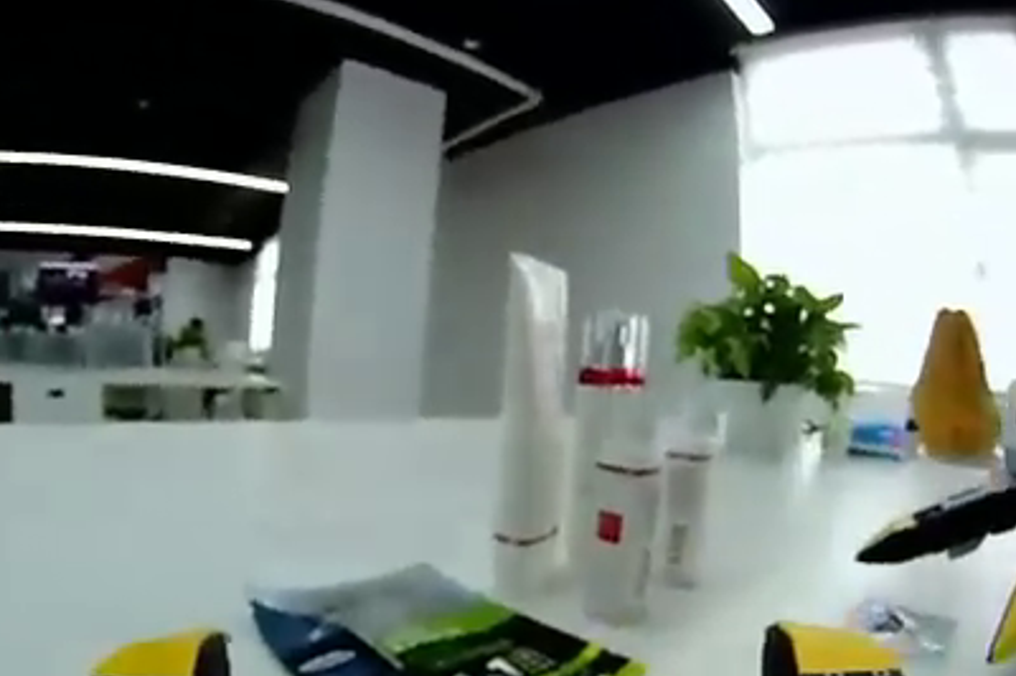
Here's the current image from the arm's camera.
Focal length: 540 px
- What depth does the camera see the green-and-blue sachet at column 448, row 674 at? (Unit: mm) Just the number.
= 197
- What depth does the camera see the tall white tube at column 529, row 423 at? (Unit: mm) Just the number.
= 285
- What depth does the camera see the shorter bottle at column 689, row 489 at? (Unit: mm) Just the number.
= 300
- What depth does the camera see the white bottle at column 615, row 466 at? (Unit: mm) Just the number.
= 258
